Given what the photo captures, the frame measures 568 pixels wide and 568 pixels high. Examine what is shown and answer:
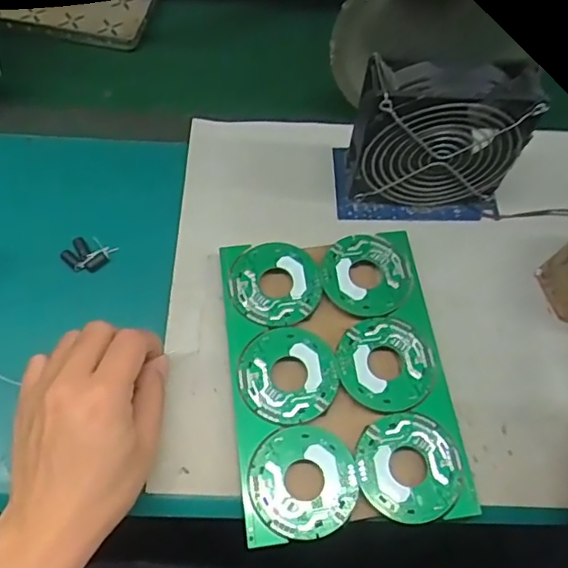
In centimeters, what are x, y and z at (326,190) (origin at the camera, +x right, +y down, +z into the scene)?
(3.6, -7.9, 48.7)

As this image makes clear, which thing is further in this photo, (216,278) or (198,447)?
(216,278)

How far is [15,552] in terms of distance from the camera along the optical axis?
0.305 meters

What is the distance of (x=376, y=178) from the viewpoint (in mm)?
447

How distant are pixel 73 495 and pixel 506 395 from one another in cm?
28.7

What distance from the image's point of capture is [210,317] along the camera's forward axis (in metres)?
0.432

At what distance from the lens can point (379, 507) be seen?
0.366 metres

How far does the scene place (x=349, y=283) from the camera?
43.1 cm

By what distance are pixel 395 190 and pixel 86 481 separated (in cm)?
30.4

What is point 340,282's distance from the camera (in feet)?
1.418

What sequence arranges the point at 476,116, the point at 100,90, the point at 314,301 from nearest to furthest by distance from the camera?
the point at 476,116 → the point at 314,301 → the point at 100,90

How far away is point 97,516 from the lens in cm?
32.1

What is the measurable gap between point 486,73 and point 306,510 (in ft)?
1.008

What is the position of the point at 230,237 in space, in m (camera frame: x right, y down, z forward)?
(-0.043, -0.037, 0.461)

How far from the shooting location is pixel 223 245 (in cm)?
45.7

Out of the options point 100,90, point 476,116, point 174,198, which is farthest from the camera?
point 100,90

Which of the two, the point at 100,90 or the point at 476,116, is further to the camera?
the point at 100,90

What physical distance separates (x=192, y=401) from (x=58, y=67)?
0.344m

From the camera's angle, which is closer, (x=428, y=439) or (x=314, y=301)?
(x=428, y=439)

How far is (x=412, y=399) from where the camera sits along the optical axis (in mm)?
396

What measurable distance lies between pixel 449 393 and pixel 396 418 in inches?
1.73

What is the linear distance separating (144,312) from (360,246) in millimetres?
173

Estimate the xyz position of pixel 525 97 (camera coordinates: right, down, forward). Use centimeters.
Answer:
(16.2, -12.5, 38.4)
